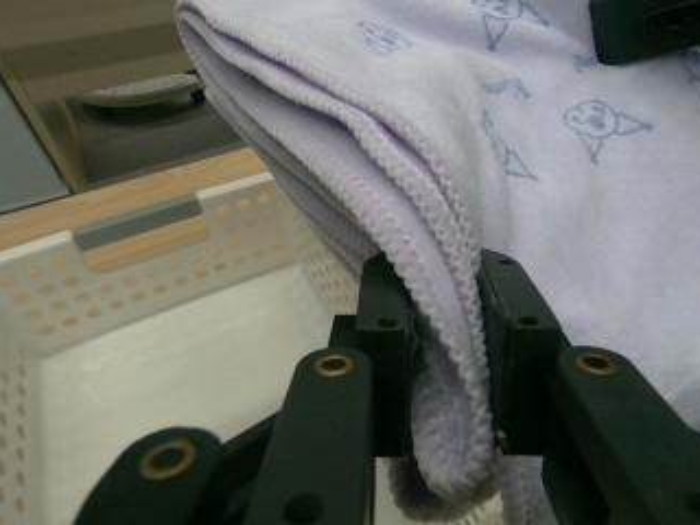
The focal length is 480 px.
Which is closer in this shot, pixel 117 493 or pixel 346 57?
pixel 117 493

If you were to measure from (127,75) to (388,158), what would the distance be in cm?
142.6

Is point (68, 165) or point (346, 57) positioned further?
point (68, 165)

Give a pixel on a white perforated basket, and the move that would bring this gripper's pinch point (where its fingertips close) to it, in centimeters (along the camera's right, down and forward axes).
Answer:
(25, 318), offset (-23.0, 3.0, 21.2)

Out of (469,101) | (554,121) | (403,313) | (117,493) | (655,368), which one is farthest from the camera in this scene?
(554,121)

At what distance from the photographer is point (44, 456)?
292 millimetres

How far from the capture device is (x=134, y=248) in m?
0.347

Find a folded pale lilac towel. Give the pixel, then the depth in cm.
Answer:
[602,187], 13.7 cm

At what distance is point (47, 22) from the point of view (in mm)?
1158

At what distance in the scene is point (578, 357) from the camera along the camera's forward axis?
0.068m

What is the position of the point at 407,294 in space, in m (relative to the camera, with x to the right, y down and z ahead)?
(0.011, 0.006, 0.089)

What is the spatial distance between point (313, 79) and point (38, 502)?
11.29 inches

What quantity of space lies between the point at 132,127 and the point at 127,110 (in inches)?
5.74

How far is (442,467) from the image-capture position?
0.272ft

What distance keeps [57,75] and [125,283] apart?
3.802ft

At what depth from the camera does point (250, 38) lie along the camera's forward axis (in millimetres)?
111

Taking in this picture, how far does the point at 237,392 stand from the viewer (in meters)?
0.312

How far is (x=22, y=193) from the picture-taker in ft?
4.356

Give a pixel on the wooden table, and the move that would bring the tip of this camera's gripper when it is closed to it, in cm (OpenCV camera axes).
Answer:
(33, 224), offset (-30.8, -4.2, 34.4)

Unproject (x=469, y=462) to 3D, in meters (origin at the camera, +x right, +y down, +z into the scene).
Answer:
(0.021, 0.035, 0.081)
